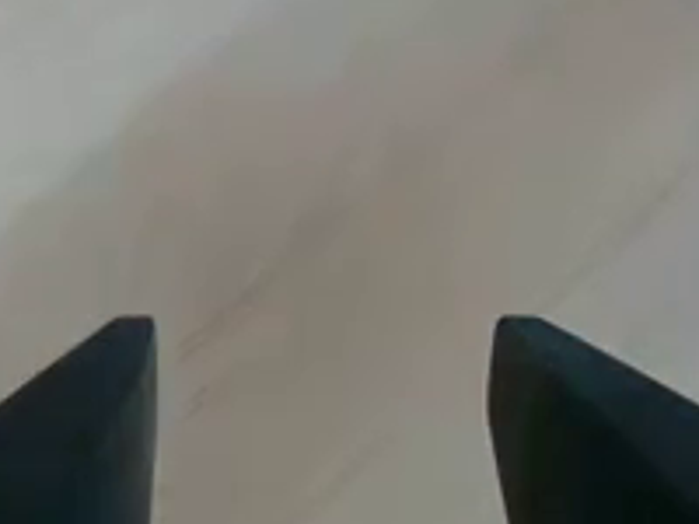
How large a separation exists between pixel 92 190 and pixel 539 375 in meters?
0.18

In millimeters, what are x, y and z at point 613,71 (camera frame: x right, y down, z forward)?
(59, -44, 268)

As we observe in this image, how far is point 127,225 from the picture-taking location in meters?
0.26

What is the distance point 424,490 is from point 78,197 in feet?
0.35

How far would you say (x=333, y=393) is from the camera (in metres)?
0.27

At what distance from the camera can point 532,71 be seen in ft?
0.87

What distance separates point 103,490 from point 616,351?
8.37 inches

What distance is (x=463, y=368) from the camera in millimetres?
271

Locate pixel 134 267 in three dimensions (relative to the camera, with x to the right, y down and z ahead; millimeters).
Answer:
(-50, 1, 256)

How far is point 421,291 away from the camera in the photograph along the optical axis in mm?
267

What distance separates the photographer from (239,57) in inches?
9.99

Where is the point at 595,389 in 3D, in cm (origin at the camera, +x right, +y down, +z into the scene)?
(1.8, 1.0, 9.2)

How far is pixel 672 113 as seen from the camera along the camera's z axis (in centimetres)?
27.1

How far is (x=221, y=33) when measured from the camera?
0.25 m

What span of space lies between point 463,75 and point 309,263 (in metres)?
0.06

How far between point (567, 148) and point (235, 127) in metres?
0.08

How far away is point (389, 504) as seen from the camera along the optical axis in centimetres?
27.3
